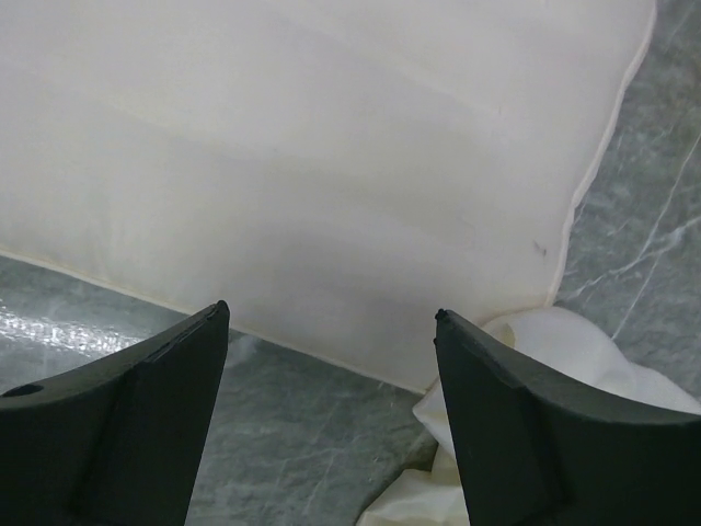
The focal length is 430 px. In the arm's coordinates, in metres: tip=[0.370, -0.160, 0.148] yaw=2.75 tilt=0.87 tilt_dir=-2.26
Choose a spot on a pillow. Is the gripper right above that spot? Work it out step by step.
Pillow: at (342, 169)
Where the gripper would land: (299, 297)
Gap right in the image ≈ 0.020 m
Gap up in the image ≈ 0.059 m
Image right, in the arm's axes = (cos(yaw), sin(yaw)) = (cos(2.75), sin(2.75)) = (-0.924, 0.382)
Image up, in the arm's axes = (-sin(yaw), cos(yaw)) = (-0.382, -0.924)
Move = gap right × image right + gap up × image up = 0.020 × (-0.924, 0.382) + 0.059 × (-0.382, -0.924) = (-0.041, -0.047) m
Target = tip + move = (0.370, -0.160) + (-0.041, -0.047) = (0.329, -0.207) m
Length of the move = √((-0.041)² + (-0.047)²) = 0.062 m
Lined up (within 0.02 m)? 0.062 ≥ 0.02, so no
